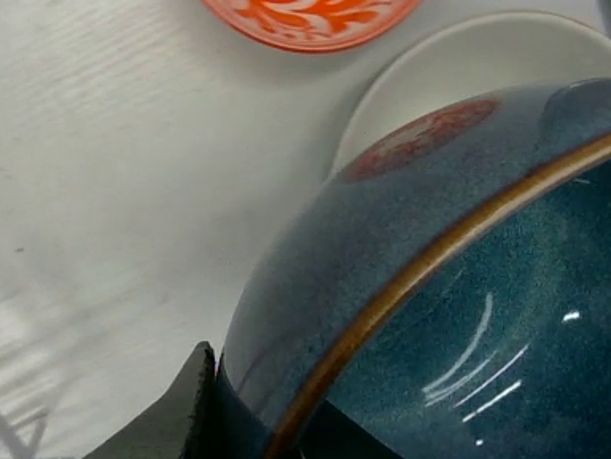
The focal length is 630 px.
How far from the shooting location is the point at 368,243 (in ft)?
0.319

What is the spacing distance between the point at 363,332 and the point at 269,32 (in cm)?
19.1

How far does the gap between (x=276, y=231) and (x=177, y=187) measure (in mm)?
55

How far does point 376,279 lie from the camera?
0.294 feet

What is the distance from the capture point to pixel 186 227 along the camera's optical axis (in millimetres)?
309

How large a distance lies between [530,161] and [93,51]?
24.4cm

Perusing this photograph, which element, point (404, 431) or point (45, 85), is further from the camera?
point (45, 85)

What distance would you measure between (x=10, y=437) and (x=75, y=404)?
0.038 metres

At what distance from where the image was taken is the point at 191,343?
320 millimetres

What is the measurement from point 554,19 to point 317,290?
0.202m

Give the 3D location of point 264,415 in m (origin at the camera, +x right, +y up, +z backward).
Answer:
(-0.006, -0.028, -0.093)

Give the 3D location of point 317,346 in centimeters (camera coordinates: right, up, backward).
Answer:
(0.2, -1.7, -9.1)

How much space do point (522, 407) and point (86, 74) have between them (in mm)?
230

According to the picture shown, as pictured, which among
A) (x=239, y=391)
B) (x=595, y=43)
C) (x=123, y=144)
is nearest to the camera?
(x=239, y=391)

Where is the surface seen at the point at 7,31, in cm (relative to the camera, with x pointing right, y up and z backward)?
(-13.4, 8.9, -27.5)

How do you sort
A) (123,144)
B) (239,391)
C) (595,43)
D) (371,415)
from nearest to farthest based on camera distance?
(239,391) < (371,415) < (595,43) < (123,144)

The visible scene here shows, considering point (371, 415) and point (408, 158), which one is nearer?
point (408, 158)

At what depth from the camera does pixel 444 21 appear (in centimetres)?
32.0

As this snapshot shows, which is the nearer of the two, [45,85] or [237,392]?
[237,392]

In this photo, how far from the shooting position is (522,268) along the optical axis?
17.6cm

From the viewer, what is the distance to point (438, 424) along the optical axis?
180 millimetres

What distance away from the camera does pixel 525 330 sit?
0.596 feet

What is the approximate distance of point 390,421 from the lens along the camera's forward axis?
0.574 feet
